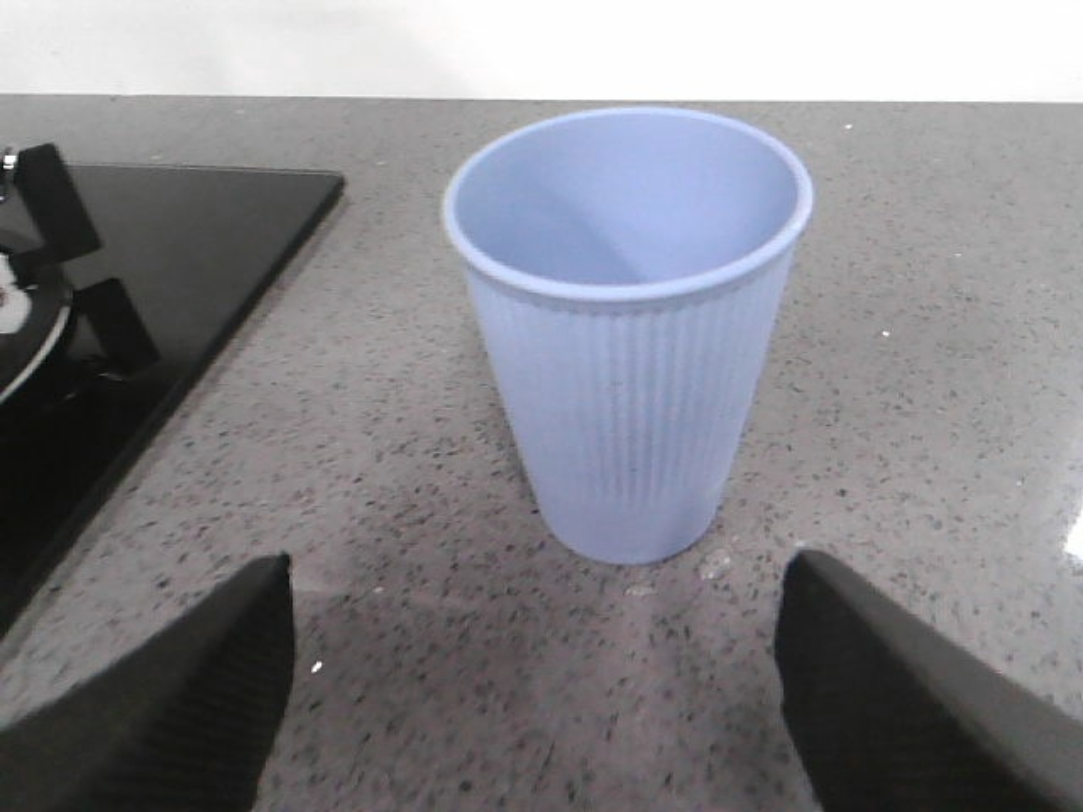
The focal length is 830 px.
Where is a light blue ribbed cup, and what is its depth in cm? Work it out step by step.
Position in the image: (626, 235)
Endpoints: (536, 497), (657, 108)
Size in pixels = √((657 - 536)² + (497 - 108)²) = 407 px
Actual size ≈ 11.0 cm
Distance = focal length · actual size / size in pixels = 830 · 11.0 / 407 = 22.4 cm
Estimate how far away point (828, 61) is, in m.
0.43
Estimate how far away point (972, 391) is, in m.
0.28
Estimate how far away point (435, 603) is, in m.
0.24
